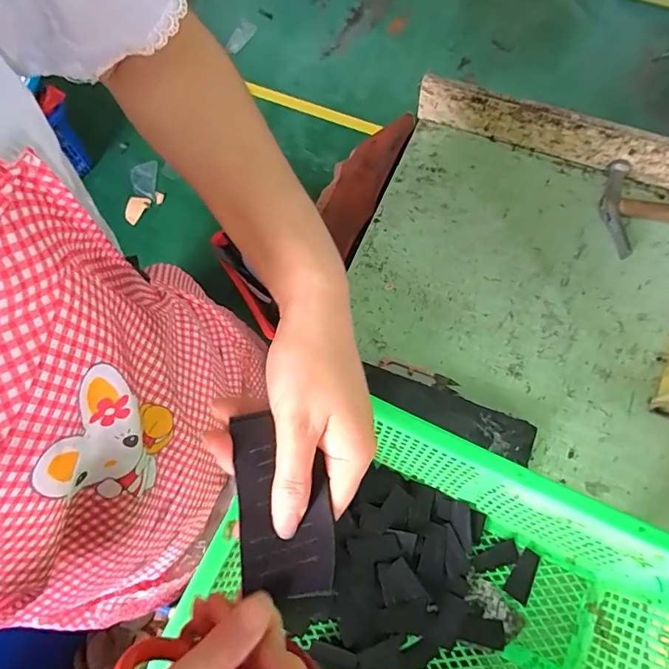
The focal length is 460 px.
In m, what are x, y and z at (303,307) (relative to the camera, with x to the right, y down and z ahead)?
(-0.015, -0.013, 0.228)

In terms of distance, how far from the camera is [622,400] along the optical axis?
22.49 inches

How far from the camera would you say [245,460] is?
245mm

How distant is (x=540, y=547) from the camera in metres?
0.491

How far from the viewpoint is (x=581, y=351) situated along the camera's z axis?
1.944 feet

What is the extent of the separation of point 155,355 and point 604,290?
57.7cm

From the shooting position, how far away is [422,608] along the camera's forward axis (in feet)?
1.535

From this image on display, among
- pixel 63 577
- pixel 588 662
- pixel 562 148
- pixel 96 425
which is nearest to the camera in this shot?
pixel 96 425

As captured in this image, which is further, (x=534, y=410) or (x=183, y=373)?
(x=534, y=410)

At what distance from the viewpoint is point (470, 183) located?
2.258 ft

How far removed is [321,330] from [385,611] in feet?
1.195

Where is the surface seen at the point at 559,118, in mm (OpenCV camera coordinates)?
(315, -301, 640)

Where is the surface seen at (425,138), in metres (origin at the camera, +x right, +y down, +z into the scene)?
(0.143, -0.308, 0.723)

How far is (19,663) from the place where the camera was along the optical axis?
616 mm

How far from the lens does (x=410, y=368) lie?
58.9cm

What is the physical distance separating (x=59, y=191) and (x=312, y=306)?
120 mm

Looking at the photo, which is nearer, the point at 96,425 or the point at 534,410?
the point at 96,425

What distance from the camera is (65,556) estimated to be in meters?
0.287

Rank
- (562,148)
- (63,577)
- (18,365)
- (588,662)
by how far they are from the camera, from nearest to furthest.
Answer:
(18,365) < (63,577) < (588,662) < (562,148)

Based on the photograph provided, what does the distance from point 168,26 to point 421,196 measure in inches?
19.82

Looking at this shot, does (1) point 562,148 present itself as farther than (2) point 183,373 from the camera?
Yes

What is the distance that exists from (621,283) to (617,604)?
38.8cm

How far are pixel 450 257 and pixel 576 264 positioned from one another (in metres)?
0.172
